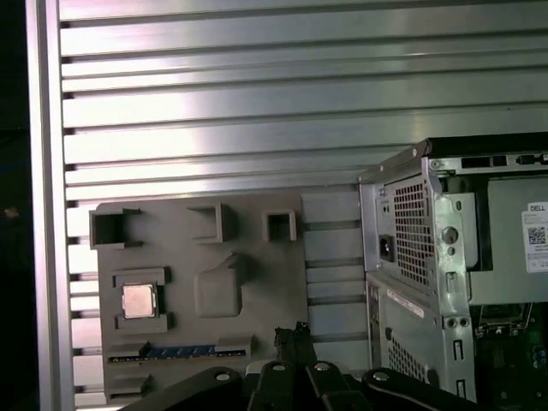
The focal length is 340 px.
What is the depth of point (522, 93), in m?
0.370
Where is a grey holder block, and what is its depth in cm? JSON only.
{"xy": [217, 286], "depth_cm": 21.7}
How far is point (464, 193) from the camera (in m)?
0.194
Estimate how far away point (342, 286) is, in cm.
36.3
